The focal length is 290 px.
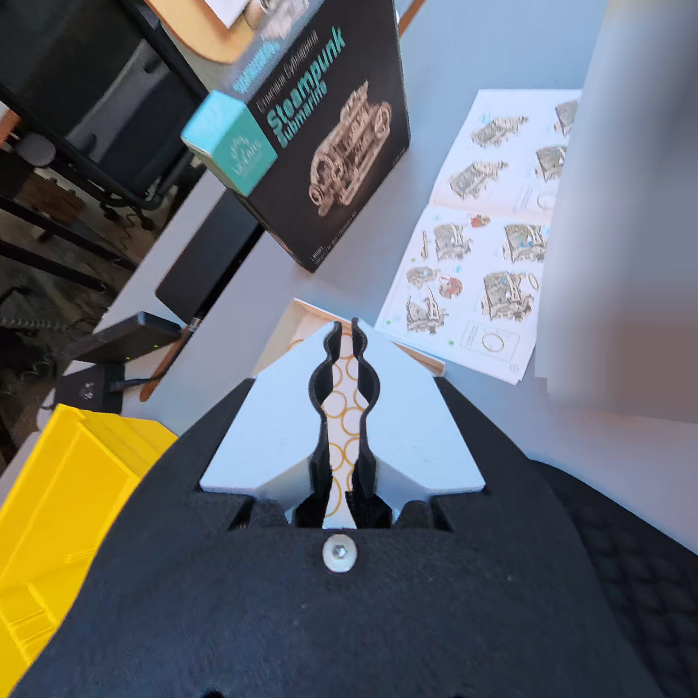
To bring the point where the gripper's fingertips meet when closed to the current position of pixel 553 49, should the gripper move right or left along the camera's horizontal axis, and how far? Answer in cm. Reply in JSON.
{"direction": "right", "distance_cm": 22.1}

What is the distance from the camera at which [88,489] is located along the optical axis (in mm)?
329

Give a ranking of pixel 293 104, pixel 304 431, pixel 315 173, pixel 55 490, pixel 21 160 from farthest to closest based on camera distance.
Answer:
pixel 21 160, pixel 55 490, pixel 315 173, pixel 293 104, pixel 304 431

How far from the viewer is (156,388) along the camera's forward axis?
1.275 feet

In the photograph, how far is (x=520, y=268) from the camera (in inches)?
10.59

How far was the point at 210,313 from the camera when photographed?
1.275 feet

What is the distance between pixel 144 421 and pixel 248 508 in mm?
372

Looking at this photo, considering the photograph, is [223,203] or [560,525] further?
[223,203]

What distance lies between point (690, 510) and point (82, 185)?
5.312ft

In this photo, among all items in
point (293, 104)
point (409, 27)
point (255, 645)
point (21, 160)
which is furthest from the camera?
point (21, 160)

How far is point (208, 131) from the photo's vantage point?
0.638 ft

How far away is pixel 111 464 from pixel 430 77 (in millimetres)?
603

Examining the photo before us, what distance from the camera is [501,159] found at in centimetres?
30.3

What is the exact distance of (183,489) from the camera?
0.210ft

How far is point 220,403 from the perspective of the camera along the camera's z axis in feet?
0.284

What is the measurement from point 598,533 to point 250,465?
0.835ft

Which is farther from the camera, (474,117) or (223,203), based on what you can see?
(223,203)

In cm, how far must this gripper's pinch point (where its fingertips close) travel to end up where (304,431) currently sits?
8.5

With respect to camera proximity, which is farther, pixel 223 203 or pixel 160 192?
pixel 160 192

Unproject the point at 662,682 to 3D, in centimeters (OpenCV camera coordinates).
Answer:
(18.7, 19.9, 17.5)

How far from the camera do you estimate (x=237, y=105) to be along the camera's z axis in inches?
7.52

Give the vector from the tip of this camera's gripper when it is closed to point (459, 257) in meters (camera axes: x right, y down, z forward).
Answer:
(0.110, -0.076, 0.137)

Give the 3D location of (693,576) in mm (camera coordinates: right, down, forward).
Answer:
(213, 141, 181)

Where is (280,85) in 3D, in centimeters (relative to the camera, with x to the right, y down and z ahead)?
(-4.7, -18.0, 20.0)

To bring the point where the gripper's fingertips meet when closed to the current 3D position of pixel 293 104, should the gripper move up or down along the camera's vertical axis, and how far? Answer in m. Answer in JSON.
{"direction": "up", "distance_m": 0.164}

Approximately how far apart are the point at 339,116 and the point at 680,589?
41.3 centimetres

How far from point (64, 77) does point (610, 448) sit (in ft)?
4.768
